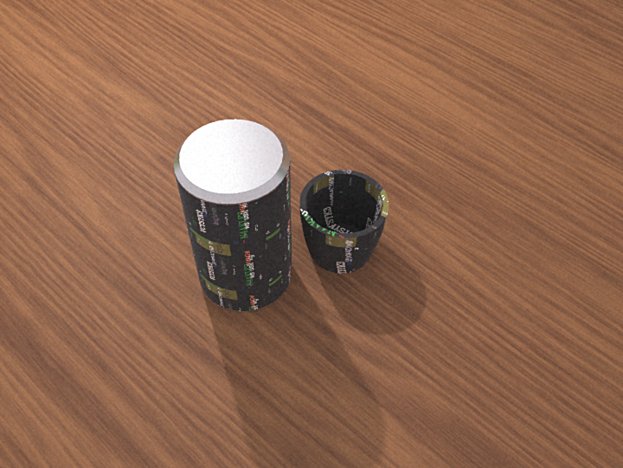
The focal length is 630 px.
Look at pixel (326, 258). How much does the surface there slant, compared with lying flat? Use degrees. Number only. 81
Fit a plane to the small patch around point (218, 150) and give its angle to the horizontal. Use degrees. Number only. 0
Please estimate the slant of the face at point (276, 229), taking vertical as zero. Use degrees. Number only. 0
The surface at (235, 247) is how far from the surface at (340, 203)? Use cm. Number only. 12.0
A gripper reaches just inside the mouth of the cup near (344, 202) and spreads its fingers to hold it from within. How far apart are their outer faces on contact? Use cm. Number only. 5.3
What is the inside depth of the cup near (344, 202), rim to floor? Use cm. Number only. 4.9
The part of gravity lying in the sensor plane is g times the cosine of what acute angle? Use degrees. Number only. 53
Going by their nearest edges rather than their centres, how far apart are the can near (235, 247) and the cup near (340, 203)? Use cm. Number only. 1.0
